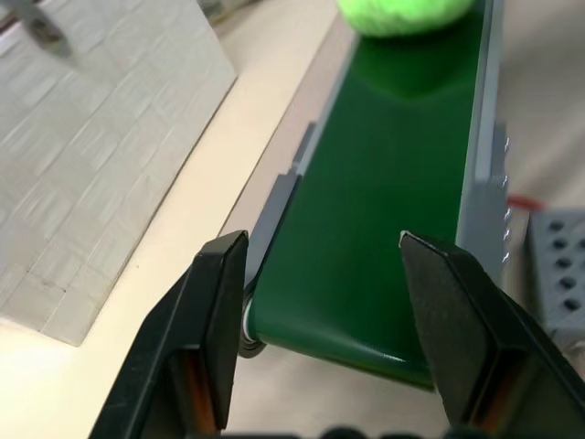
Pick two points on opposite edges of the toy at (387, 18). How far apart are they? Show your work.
Actual size: about 6.9 cm
Edges: (345, 18), (459, 18)
Size in pixels = 459 - 345 = 114 px
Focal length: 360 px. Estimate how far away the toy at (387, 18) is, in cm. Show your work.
Distance = focal length * actual size / size in pixels = 360 * 6.9 / 114 = 21.8 cm
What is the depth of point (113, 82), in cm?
28.1
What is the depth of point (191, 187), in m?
0.34
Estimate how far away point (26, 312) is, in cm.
24.2
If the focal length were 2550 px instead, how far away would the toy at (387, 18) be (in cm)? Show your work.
Distance = focal length * actual size / size in pixels = 2550 * 6.9 / 114 = 154.3 cm
